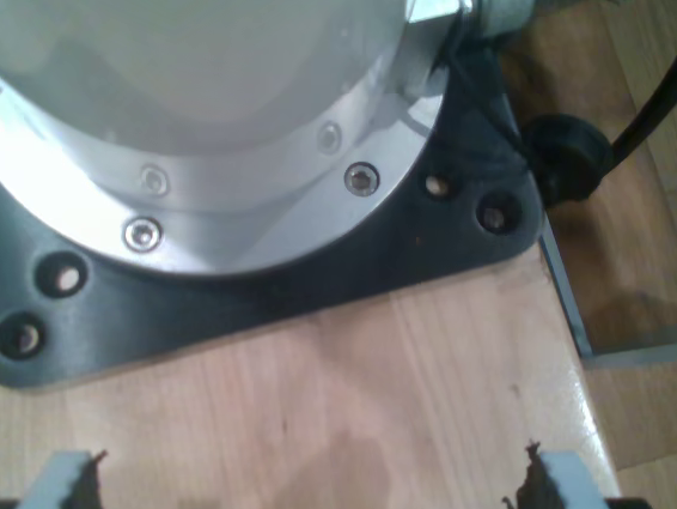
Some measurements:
- Compare the depth of the dark base plate at (x=246, y=291) and point (x=589, y=311). Which is farther?
- point (x=589, y=311)
- Along the viewing direction, how far away is point (x=396, y=311)?
- 190mm
- How far off is point (x=175, y=116) from whoever took this picture?
- 94mm
